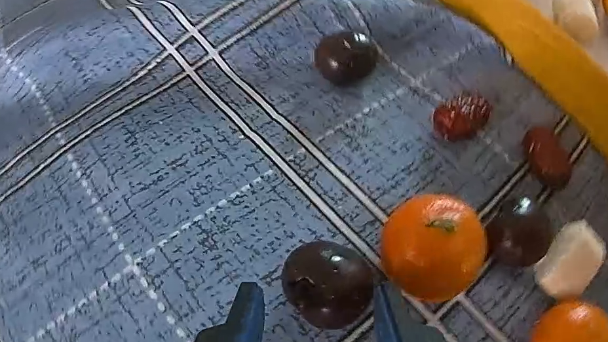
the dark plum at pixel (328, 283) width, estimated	3 cm.
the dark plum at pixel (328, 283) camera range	12 cm.
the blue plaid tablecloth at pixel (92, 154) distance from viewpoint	16 cm.
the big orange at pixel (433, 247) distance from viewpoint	12 cm.
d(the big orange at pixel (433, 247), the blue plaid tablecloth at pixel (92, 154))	15 cm.
